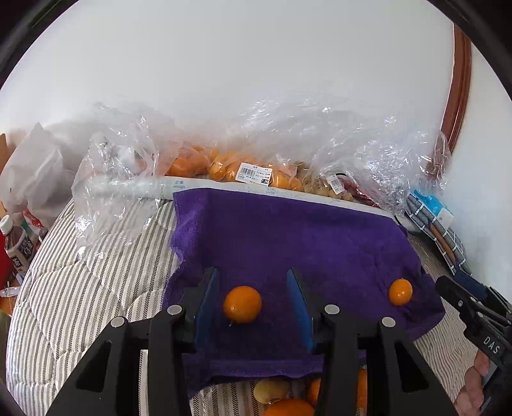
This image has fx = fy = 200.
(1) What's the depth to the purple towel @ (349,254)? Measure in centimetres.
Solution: 24.6 centimetres or so.
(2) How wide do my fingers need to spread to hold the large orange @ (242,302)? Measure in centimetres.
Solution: Best guess: 3.0 centimetres.
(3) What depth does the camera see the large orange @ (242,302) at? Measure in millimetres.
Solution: The depth is 148 millimetres.
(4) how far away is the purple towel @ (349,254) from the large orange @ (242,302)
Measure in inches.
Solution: 6.8 inches
